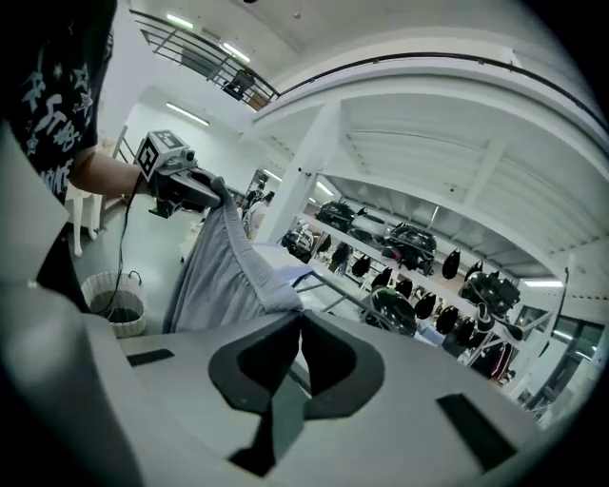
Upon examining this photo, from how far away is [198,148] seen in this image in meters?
2.959

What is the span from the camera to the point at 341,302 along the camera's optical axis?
0.960 metres

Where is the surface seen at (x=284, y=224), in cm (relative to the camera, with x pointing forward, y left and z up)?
(130.8, 19.7, 14.8)

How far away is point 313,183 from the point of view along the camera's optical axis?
4.164 feet

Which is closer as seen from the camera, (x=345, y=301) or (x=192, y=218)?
(x=345, y=301)

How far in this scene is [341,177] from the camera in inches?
40.98

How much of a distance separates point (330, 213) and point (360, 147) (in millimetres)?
1842

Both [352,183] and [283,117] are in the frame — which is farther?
[283,117]

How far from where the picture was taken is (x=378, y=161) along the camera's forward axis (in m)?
2.196

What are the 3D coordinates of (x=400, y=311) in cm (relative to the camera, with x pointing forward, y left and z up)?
(68.5, -54.1, -41.0)

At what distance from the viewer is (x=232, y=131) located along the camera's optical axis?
3.312 metres

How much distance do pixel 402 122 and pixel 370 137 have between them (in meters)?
0.603

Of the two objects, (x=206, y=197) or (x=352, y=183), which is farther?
(x=352, y=183)

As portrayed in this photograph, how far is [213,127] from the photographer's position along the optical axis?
2952 millimetres

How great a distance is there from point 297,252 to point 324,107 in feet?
5.076

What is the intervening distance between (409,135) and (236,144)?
4321 mm

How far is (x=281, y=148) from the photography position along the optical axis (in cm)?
334.2
